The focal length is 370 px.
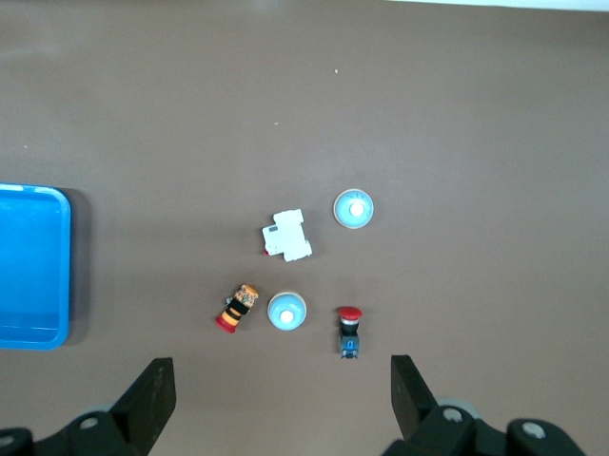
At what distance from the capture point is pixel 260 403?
0.636 metres

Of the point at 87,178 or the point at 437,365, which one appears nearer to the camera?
the point at 87,178

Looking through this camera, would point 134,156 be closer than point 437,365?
Yes

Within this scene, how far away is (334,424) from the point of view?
25.33 inches

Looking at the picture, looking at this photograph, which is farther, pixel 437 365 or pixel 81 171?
pixel 437 365

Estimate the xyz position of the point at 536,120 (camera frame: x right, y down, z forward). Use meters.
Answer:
(0.380, -0.182, 0.605)

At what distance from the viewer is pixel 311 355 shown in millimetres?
631

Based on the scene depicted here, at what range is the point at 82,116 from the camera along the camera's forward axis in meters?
0.585

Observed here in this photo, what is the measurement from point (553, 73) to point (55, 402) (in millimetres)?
1002

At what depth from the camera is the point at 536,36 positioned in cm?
59.3

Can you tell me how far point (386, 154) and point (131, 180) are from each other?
41.8 centimetres

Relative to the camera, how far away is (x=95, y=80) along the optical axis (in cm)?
58.1

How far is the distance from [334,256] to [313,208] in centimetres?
8.8

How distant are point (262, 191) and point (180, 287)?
0.211m

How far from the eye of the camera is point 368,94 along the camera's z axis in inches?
23.40

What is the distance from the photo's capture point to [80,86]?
1.907 ft

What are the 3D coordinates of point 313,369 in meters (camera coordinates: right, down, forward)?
(0.012, 0.241, 0.633)
